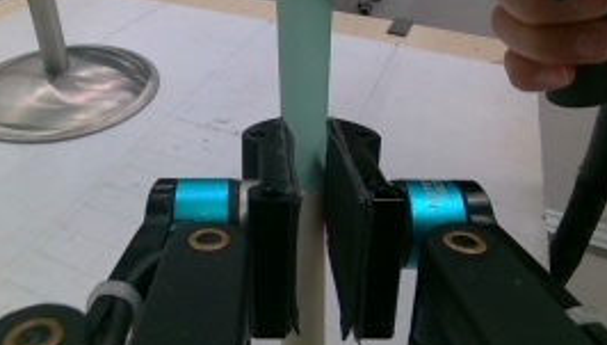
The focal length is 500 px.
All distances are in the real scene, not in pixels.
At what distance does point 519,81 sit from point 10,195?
10.63 inches

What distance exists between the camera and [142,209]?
0.900ft

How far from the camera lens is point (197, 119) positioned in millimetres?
349

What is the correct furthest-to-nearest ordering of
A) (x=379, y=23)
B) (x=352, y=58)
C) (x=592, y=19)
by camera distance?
(x=379, y=23), (x=352, y=58), (x=592, y=19)

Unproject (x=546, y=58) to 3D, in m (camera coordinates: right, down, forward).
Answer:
(0.087, -0.041, 0.184)

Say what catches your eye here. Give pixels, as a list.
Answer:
- pale green spatula (300,12)

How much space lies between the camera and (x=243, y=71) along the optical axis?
1.336 ft

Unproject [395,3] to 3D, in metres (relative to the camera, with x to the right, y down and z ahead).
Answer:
(0.432, -0.800, 2.338)

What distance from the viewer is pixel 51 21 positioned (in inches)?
13.10

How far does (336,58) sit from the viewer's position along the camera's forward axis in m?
0.436

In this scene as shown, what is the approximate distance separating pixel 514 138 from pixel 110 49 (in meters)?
0.330

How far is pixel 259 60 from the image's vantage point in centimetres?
42.6

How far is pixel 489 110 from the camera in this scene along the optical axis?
38.3 centimetres

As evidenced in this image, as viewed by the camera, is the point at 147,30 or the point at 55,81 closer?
the point at 55,81

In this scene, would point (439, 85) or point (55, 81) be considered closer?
point (55, 81)

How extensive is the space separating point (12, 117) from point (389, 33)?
0.366 meters

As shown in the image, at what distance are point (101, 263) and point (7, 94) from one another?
0.616 feet

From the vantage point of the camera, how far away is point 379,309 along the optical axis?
0.076 m
